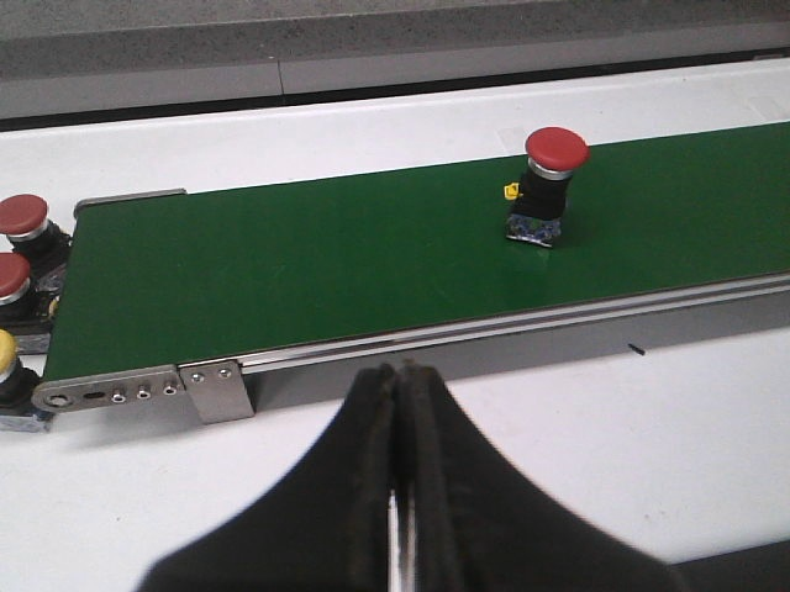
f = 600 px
What distance separates the red button @ (558, 148) from the bare green conveyor belt @ (217, 274)?
A) 23.0 cm B) 14.9 cm
A) 23.0 cm

Can I get the width of the red button @ (558, 148)?
A) 1.7 cm B) 3.7 cm
B) 3.7 cm

Estimate depth: the bare green conveyor belt @ (217, 274).
A) 19.2 cm B) 39.7 cm
B) 39.7 cm

